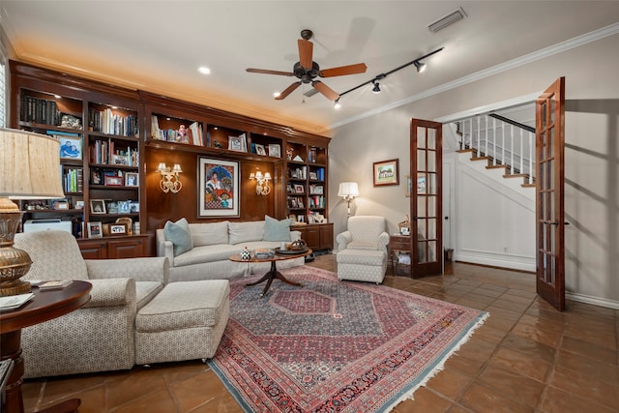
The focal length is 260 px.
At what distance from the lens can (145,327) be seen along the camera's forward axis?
1660mm

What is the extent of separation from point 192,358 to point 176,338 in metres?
0.18

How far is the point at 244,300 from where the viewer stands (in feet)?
9.62

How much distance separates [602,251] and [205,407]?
4003 mm

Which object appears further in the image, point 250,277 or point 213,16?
point 250,277

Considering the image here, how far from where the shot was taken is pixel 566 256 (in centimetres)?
300

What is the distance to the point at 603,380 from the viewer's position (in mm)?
1562

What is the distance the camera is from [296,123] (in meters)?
5.77

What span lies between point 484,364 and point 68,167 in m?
4.86

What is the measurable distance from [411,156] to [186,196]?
3.74 meters

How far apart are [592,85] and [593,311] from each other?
7.92ft

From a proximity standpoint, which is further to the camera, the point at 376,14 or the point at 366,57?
the point at 366,57

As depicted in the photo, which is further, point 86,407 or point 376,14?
point 376,14

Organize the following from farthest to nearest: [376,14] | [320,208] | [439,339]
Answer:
[320,208], [376,14], [439,339]

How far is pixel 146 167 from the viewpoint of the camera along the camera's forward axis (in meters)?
4.00

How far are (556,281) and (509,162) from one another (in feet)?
10.8

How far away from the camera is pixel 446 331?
7.14 ft

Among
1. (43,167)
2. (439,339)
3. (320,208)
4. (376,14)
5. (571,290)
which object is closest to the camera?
(43,167)

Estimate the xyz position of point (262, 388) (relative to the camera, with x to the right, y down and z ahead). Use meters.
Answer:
(-0.28, 1.08, 1.51)

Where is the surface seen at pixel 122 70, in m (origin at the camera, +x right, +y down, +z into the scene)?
(-2.57, -1.87, 3.50)

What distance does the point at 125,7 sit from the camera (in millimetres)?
2369

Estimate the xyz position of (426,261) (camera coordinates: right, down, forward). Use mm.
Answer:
(1790, 847, 3920)

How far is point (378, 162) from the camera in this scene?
4871 mm
